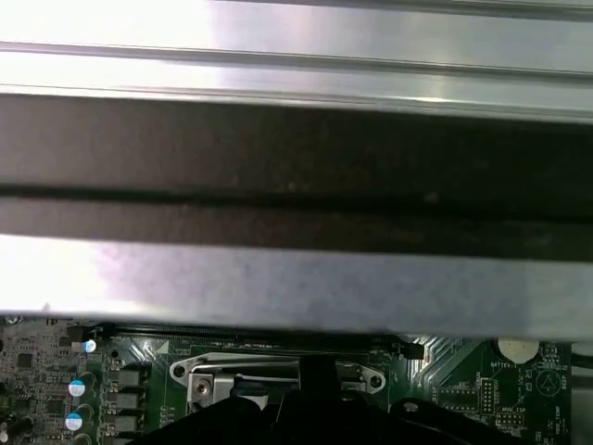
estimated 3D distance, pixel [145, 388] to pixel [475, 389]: 6 inches
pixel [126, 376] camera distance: 7 inches
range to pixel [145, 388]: 7 inches
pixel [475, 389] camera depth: 7 inches
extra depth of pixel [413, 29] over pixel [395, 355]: 1 inch
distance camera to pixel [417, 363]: 7 inches
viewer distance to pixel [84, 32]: 8 inches
